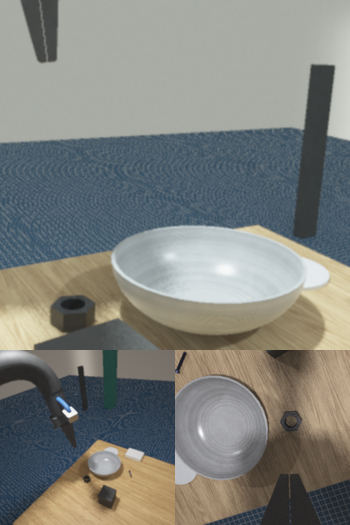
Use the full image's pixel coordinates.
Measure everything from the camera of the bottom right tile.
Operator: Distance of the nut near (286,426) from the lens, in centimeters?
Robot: Close to 36.8 centimeters.
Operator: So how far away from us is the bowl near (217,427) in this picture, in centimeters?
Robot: It's roughly 41.0 centimeters from the lens.
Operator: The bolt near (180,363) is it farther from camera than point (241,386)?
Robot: yes
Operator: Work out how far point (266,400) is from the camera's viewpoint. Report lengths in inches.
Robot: 15.1 inches or so.
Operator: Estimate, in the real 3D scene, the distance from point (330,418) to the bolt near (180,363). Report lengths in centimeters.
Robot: Best guess: 27.4 centimeters.
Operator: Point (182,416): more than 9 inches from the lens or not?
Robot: yes
